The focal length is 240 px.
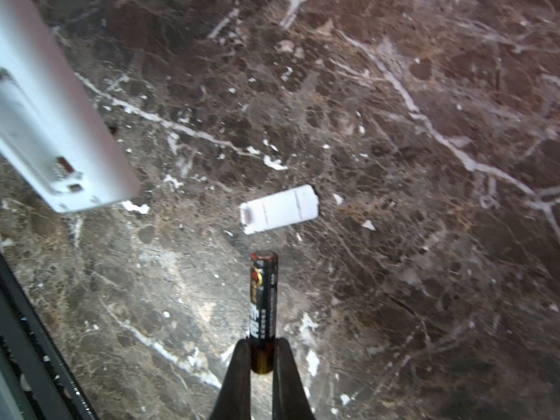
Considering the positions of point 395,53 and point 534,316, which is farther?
point 395,53

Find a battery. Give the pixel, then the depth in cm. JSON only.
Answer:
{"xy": [263, 302], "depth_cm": 8.5}

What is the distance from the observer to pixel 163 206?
20.5 centimetres

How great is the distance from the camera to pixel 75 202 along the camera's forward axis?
0.381 feet

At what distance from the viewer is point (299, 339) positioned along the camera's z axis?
0.558 ft

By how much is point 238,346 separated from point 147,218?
16.7 centimetres

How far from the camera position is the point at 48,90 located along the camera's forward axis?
0.09m

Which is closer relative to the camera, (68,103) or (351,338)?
(68,103)

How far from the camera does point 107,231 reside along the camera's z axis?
210 millimetres

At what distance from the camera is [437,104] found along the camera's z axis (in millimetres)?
187

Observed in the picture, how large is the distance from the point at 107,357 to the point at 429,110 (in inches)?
12.62

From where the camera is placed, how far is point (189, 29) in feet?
0.78

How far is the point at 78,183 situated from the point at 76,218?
14.6cm

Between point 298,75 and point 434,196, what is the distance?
140mm

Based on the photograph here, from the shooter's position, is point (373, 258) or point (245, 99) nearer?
point (373, 258)

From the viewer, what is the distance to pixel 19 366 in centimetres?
20.2

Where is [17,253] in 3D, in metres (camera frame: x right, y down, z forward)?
(-0.275, 0.043, 0.221)

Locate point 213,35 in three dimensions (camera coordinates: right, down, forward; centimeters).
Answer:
(-6.6, -16.0, 23.1)
